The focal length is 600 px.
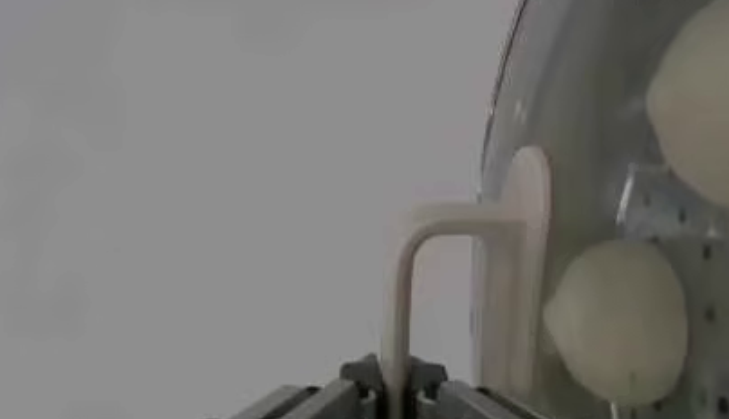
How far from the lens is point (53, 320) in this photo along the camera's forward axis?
18.13 inches

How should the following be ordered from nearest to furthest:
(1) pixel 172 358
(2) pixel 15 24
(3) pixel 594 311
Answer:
(3) pixel 594 311
(2) pixel 15 24
(1) pixel 172 358

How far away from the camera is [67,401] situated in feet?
1.569

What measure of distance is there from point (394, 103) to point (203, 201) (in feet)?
0.535

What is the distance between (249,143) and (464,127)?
0.165 m

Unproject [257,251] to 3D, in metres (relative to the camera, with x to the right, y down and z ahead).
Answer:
(-0.085, 0.033, 0.466)

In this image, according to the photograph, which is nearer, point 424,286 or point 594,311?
point 594,311

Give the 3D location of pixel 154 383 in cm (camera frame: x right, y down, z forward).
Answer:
(-17.4, 14.4, 48.4)

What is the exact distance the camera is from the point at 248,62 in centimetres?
43.1

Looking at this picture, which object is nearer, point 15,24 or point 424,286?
point 15,24

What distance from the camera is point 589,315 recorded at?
275 mm

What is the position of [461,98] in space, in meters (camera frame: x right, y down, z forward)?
(0.074, -0.084, 0.458)

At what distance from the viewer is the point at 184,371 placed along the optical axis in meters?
0.484

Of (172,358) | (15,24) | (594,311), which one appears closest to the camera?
(594,311)

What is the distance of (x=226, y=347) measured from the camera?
19.03 inches

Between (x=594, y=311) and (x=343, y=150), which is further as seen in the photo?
(x=343, y=150)

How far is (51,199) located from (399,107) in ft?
0.885

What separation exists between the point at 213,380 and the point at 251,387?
0.105ft

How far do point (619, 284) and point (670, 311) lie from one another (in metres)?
0.025

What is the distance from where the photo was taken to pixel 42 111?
0.424 meters

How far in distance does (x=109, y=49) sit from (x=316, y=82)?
14.7 cm

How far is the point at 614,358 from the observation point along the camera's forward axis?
0.272 meters

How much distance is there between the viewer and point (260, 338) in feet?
1.592
